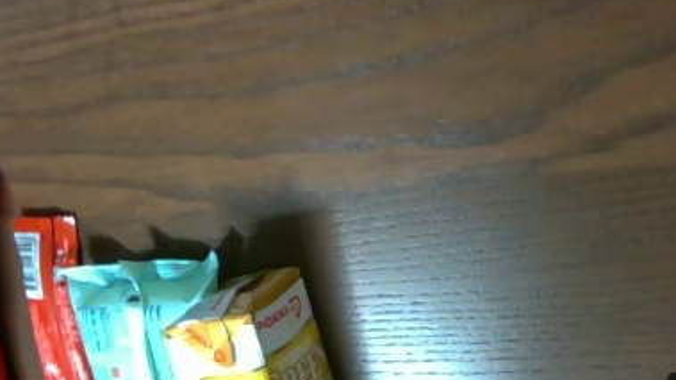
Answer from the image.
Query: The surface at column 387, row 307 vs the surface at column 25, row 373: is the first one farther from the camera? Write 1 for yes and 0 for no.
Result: 0
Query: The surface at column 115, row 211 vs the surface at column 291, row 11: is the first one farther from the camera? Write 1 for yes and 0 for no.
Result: 1
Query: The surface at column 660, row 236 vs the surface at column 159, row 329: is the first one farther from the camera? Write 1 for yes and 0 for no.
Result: 0
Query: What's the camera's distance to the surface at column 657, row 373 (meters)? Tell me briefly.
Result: Looks like 0.219 meters.
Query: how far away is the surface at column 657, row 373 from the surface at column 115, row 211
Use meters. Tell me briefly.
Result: The distance is about 0.245 meters.
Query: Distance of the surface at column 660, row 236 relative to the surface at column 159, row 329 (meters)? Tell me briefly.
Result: Around 0.202 meters, point to point.
